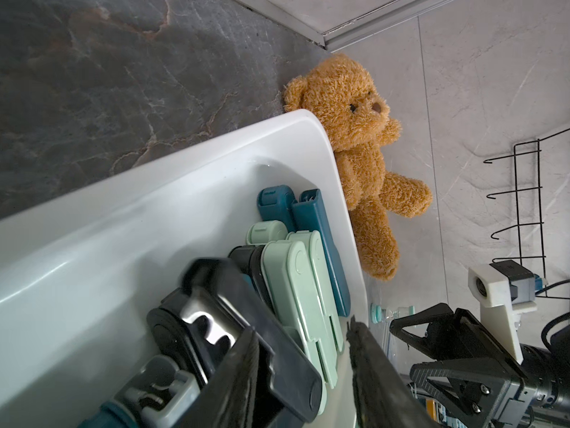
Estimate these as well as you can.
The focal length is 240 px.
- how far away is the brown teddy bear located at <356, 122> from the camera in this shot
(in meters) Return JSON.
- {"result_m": 0.292}
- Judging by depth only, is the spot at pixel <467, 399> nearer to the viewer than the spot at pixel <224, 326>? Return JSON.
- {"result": false}
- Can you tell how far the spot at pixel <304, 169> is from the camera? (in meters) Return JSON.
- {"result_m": 0.238}
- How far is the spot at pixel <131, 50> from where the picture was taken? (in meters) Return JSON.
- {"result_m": 0.148}
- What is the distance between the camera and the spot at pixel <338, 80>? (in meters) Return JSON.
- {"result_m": 0.283}
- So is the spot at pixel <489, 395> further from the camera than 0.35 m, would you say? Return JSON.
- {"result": false}
